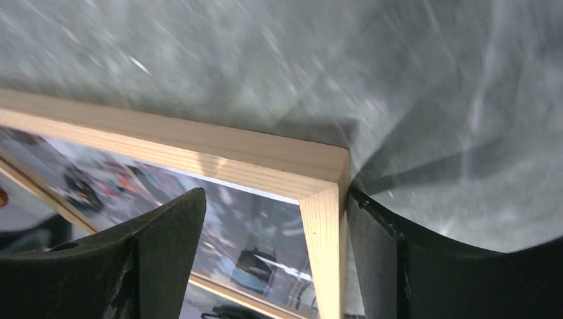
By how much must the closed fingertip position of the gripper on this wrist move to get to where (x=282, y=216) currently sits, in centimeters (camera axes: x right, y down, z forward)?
(0.3, 1.9, 3.8)

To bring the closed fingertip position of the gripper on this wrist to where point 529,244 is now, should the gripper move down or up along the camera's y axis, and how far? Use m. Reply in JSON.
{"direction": "down", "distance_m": 0.020}

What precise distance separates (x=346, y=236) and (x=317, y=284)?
0.197 ft

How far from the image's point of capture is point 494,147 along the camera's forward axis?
0.327ft

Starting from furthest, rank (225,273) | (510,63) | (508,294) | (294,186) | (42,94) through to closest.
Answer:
1. (225,273)
2. (42,94)
3. (294,186)
4. (510,63)
5. (508,294)

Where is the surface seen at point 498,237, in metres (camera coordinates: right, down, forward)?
(0.098, 0.037, 0.132)

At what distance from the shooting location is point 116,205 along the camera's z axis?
0.314 meters

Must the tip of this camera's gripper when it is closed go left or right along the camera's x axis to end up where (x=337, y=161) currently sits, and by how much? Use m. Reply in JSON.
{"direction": "right", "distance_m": 0.028}

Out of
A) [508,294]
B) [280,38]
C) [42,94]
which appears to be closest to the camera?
[508,294]

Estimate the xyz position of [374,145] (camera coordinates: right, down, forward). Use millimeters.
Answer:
(37, -5, 120)

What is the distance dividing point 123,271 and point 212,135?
8.2cm

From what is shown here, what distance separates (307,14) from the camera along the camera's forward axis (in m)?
0.090

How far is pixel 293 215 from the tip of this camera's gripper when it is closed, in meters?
0.037

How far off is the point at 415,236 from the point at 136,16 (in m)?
0.132

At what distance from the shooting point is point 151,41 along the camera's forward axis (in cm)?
12.4

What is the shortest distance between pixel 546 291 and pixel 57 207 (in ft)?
1.776

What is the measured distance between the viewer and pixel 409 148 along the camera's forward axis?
114 millimetres

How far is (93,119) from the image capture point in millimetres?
170

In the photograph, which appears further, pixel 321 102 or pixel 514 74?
pixel 321 102

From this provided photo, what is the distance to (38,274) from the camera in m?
0.049

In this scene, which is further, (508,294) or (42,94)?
(42,94)

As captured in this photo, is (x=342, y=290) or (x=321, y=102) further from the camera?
(x=342, y=290)

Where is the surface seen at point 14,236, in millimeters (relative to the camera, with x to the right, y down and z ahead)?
(-422, 122, 441)

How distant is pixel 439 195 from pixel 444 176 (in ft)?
0.044

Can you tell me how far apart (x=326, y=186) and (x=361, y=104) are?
0.118 ft

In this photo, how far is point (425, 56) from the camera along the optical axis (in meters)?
0.086

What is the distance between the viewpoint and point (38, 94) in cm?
20.1
